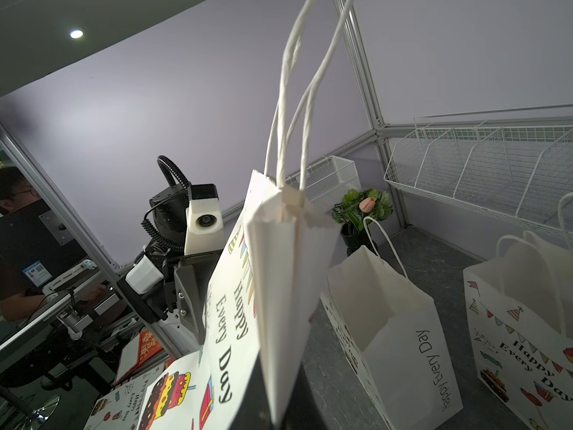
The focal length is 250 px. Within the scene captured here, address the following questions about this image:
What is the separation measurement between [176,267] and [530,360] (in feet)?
1.624

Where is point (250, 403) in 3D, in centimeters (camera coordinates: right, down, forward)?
(-0.9, 4.5, 6.3)

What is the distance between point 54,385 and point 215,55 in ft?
5.911

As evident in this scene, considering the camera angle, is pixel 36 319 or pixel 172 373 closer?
pixel 172 373

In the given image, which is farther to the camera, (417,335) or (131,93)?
(131,93)

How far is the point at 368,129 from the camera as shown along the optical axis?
0.903m

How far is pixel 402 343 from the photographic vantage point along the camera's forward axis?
0.413 m

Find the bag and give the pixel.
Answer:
[283,279]

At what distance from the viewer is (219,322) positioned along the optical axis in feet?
0.492

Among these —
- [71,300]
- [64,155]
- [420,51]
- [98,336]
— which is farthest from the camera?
[98,336]

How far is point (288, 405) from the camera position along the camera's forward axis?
0.062 metres

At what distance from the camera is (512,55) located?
454 mm

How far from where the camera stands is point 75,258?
828mm

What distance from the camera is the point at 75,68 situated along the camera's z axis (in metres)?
0.622

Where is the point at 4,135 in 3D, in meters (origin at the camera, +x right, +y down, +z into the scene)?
(-0.742, -0.194, 0.605)

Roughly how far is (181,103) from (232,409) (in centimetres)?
78.4

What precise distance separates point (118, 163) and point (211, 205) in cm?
64.6

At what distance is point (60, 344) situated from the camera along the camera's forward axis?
120.4cm
